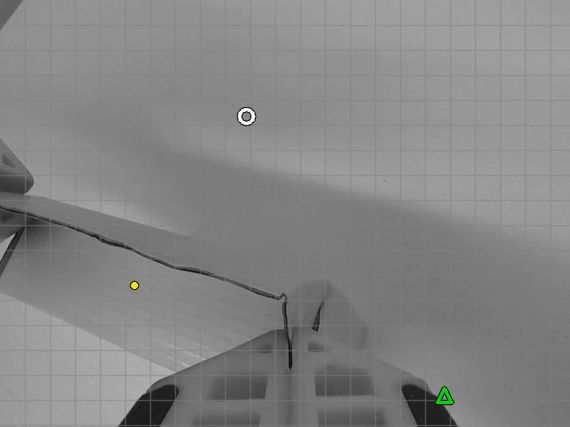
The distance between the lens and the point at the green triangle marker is 6.8 inches.
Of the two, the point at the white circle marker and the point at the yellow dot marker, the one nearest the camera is the point at the yellow dot marker.
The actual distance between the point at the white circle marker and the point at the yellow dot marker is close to 7.2 inches.
